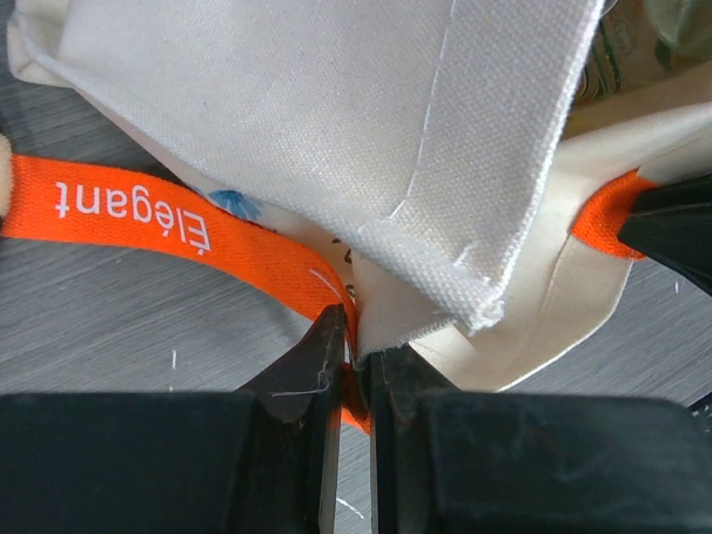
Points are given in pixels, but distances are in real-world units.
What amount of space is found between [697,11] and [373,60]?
6.35 inches

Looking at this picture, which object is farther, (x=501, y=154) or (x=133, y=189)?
(x=133, y=189)

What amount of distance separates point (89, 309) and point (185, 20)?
15.3 centimetres

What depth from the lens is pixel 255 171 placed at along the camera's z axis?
11.0cm

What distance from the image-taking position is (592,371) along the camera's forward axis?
326 mm

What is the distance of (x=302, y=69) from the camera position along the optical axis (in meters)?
0.111

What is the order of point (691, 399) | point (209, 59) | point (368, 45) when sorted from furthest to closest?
point (691, 399) > point (209, 59) > point (368, 45)

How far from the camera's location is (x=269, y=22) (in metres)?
0.119

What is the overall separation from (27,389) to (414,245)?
0.226m

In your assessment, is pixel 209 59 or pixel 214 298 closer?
pixel 209 59

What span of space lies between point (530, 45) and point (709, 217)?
0.128 m

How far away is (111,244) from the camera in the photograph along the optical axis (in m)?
0.216

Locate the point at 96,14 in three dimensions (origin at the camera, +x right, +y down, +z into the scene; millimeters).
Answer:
(-92, -90, 162)

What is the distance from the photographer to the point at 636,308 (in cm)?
33.3

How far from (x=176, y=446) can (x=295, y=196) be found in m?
0.075

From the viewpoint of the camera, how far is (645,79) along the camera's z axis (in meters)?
0.195

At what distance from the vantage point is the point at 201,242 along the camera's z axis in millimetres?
227

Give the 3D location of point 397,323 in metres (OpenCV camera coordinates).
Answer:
(0.009, 0.013, 0.103)

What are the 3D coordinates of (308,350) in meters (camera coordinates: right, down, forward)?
(-0.011, 0.019, 0.104)

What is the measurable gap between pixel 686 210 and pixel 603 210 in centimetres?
3.1

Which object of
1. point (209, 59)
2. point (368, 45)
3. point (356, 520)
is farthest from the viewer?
point (356, 520)

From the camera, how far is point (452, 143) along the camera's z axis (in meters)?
0.085

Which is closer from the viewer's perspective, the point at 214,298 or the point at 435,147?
the point at 435,147
